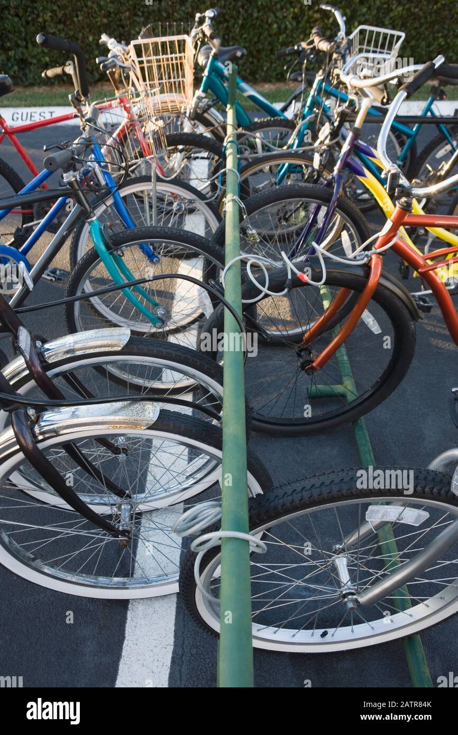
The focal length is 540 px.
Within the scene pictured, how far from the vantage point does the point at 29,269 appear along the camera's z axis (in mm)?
3379

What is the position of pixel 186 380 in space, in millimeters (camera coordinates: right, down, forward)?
(-235, 74, 2988)

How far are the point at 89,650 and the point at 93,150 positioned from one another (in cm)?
246

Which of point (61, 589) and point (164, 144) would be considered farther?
point (164, 144)

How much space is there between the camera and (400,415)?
10.7ft

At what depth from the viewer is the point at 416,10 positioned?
6949 mm

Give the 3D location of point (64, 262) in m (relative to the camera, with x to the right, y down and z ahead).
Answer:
(-1.36, -0.87, 4.50)

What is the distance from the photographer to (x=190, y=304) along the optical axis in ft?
12.1

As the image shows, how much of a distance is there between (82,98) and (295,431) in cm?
233

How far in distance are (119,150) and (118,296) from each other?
42.8 inches

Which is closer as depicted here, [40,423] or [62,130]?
[40,423]

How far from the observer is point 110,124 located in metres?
3.48

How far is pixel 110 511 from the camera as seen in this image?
2.55 metres

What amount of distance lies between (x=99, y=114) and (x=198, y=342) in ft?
4.68

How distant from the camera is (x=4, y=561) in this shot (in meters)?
2.16

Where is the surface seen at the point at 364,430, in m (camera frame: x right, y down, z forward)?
(0.75, 0.35, 3.00)

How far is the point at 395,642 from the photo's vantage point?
224cm

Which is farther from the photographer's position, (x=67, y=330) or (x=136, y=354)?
(x=67, y=330)

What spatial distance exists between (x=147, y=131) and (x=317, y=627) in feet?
9.17

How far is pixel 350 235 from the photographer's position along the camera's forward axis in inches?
149

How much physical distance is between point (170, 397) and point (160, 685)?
1.16m
